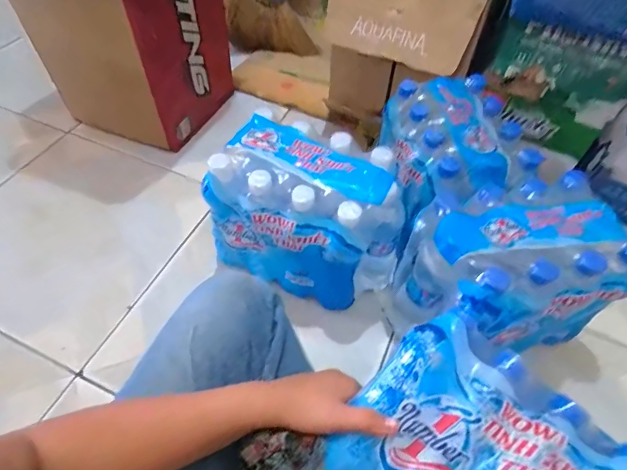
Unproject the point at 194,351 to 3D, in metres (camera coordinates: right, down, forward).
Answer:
(-0.141, 0.138, 0.473)

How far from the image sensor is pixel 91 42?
0.771 metres

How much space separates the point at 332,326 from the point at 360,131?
49.6cm

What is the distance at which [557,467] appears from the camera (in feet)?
1.142

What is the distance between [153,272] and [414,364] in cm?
48.3

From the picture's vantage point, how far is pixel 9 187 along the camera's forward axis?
30.59 inches

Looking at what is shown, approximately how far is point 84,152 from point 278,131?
53.1cm

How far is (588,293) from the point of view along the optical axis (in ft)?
1.651

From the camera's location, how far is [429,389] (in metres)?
0.387

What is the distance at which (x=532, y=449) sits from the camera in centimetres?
35.4

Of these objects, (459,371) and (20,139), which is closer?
(459,371)

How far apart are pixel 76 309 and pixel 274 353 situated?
0.374 meters

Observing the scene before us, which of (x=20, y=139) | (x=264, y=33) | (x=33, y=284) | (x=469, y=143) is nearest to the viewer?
(x=469, y=143)

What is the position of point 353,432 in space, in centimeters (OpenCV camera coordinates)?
(3.8, 18.7, 37.9)

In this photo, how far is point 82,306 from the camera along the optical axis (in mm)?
647

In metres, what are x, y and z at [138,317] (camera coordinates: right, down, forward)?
(-0.281, 0.132, 0.641)

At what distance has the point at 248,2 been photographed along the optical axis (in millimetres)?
1043

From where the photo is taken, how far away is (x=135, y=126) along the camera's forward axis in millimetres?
991

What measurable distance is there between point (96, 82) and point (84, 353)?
578 millimetres

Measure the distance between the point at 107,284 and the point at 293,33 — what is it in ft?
2.878

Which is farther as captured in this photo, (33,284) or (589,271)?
(33,284)

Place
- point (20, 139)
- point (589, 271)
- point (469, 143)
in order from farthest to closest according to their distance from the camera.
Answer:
point (20, 139), point (469, 143), point (589, 271)

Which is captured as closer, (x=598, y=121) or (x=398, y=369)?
(x=398, y=369)
